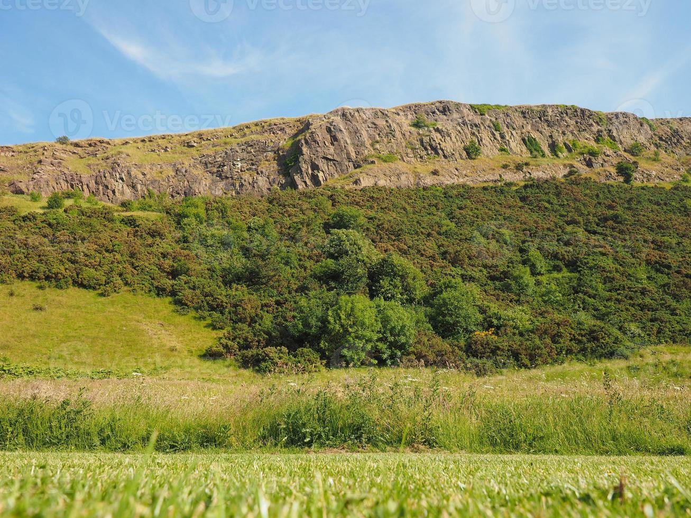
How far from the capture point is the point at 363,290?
109 feet

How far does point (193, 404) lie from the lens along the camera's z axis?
8.96m

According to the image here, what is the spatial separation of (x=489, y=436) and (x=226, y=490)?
8191 millimetres

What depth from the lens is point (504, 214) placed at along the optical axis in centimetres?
5234

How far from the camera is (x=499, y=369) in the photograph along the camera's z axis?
22.6m

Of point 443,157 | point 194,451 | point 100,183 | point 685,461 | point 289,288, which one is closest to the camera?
point 685,461

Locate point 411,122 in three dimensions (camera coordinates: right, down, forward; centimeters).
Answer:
(1336, -2785, 7831)

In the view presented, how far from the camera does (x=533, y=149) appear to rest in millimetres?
77125

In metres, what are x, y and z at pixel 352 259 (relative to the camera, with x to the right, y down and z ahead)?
(0.69, 0.02, 35.78)

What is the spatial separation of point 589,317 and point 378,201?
105 ft

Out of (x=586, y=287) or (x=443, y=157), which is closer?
(x=586, y=287)

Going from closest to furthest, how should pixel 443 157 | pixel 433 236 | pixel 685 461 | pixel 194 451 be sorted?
pixel 685 461 < pixel 194 451 < pixel 433 236 < pixel 443 157

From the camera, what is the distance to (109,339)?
26109 millimetres

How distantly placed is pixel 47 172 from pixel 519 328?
6905 centimetres

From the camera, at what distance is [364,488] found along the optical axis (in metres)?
1.68

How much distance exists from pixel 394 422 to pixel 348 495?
7766 millimetres

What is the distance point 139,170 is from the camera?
6488 centimetres

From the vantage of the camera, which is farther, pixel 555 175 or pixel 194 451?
pixel 555 175

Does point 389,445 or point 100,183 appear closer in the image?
point 389,445

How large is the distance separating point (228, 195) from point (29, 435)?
56.8 m

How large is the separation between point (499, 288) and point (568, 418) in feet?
94.4

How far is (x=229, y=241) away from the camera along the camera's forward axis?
1660 inches

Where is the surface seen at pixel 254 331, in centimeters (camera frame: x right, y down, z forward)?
(-643, 511, 2702)
